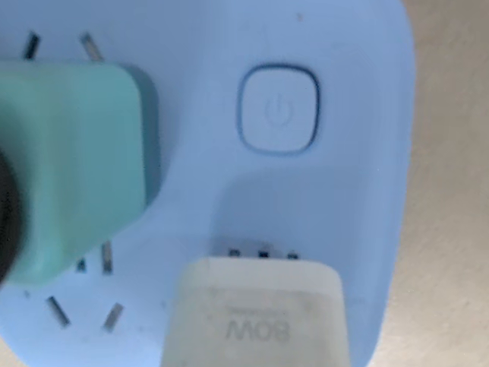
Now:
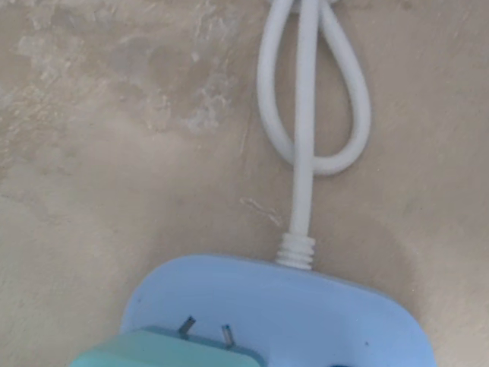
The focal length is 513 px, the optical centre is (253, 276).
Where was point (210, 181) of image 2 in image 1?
out of view
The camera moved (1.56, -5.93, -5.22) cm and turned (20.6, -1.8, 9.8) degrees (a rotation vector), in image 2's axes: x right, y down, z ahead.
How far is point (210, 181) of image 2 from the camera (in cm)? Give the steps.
In image 1: out of view, so can't triangulate
Estimated depth ≈ 18.4 cm
